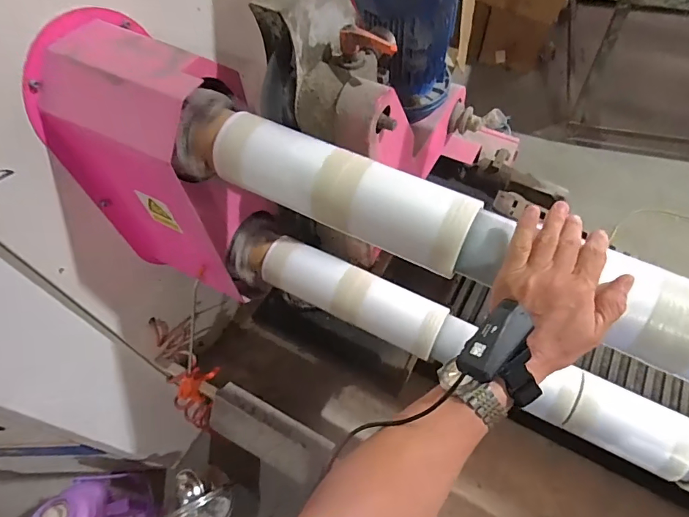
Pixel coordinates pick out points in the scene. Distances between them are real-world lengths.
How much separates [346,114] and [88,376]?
77.8cm

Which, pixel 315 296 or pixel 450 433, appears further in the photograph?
pixel 315 296

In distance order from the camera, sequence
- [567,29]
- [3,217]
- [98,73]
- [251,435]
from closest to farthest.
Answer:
[98,73] → [3,217] → [251,435] → [567,29]

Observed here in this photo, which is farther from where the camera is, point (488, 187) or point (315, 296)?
point (488, 187)

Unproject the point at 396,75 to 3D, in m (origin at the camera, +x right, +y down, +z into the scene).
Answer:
(0.088, -0.305, 0.719)

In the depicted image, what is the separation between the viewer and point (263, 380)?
116.5 centimetres

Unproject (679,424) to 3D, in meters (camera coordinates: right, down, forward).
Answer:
(0.456, 0.225, 0.558)

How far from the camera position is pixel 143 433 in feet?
3.938

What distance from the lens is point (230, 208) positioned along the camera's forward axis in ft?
2.238

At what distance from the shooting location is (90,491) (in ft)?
3.205

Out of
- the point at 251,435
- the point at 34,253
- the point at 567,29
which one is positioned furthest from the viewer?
the point at 567,29

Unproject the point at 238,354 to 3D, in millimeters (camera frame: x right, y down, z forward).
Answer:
(-277, 251, 1160)

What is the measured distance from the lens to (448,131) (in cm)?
88.3

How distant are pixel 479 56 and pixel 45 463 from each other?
210.9 cm

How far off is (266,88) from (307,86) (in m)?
0.051

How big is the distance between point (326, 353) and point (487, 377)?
24.26 inches

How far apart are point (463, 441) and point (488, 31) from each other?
1848mm

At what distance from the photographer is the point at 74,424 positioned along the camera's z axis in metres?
0.891

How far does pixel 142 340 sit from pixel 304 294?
0.395m

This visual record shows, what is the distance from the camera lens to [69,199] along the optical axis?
62.3cm

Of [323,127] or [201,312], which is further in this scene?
[201,312]

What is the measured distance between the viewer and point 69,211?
0.633m

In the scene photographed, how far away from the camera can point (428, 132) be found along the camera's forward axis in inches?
30.82
